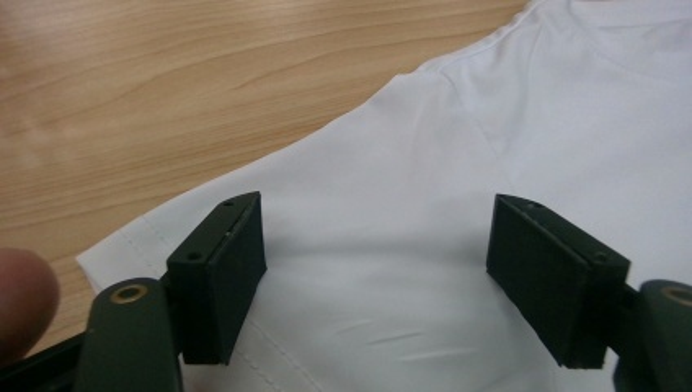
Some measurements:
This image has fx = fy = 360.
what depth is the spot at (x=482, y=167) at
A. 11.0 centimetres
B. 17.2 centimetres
A.
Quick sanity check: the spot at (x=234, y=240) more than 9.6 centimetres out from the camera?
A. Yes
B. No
B.
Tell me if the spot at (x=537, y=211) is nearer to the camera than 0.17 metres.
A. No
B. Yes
B.
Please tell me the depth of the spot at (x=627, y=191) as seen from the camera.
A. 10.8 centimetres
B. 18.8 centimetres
A.
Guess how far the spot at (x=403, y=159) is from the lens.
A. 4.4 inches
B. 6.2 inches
A.
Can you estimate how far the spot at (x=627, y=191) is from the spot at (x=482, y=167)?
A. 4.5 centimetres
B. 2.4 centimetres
A.
